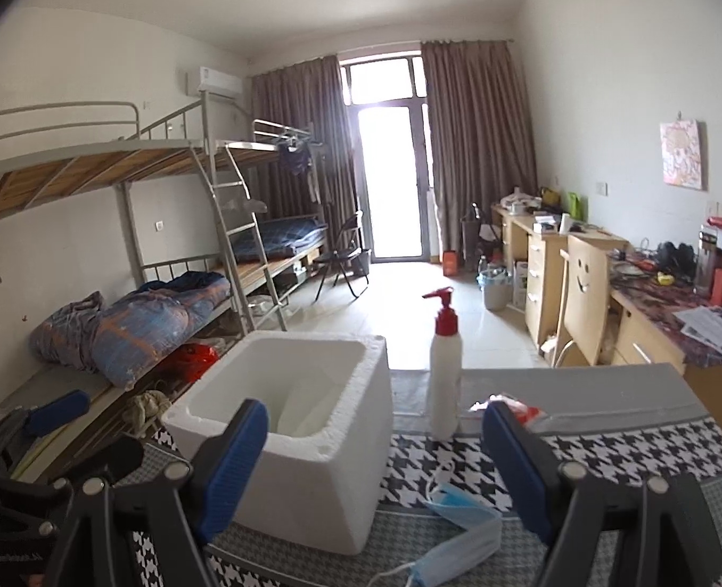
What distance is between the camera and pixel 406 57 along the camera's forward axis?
10.370ft

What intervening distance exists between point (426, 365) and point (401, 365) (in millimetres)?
156

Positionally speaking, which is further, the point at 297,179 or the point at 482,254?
the point at 297,179

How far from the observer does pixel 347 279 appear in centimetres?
328.1

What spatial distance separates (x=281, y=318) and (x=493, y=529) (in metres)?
2.213

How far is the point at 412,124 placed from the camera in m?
3.453

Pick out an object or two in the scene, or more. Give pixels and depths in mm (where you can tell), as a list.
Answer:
- red-capped pump bottle [443,371]: 356 mm
- houndstooth tablecloth [640,466]
- blue face mask [472,547]: 213 mm

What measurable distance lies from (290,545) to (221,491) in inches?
11.20

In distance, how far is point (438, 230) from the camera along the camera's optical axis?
374.6 cm

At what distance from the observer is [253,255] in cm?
303.0

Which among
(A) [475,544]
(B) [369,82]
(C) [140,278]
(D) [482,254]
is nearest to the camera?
(A) [475,544]

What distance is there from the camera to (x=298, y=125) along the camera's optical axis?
11.802ft

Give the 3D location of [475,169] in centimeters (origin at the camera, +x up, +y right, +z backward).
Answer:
(141.6, 126.6, -334.0)

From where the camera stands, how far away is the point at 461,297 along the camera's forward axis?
9.233ft

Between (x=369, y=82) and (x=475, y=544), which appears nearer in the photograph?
(x=475, y=544)

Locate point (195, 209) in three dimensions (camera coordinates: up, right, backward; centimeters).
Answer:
(88.0, -169.7, -296.5)

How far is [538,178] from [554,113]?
935 millimetres

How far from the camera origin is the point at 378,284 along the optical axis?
3.364 meters
